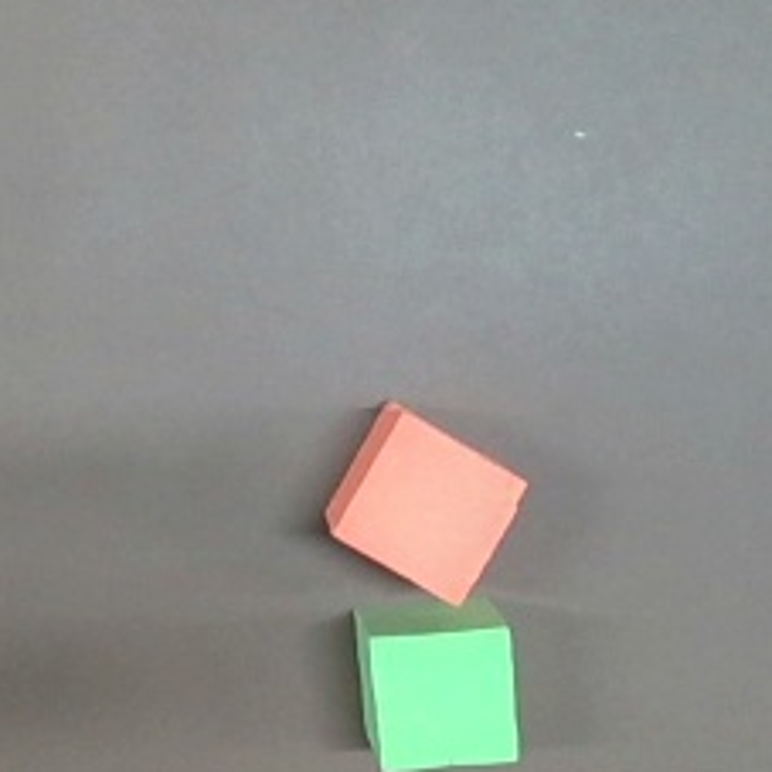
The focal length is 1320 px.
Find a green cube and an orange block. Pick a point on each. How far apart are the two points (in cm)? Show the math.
Green cube: pixel (437, 664), depth ≈ 54.6 cm
Orange block: pixel (423, 505), depth ≈ 53.4 cm
Difference across the image ≈ 6.6 cm
Depth difference = 54.6 - 53.4 = 1.2 cm
Total distance = √(difference across the image² + depth difference²) = √(6.6² + 1.2²) = 6.7 cm
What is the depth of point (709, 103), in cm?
55.9
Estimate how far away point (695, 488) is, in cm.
58.8
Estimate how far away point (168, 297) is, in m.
0.58
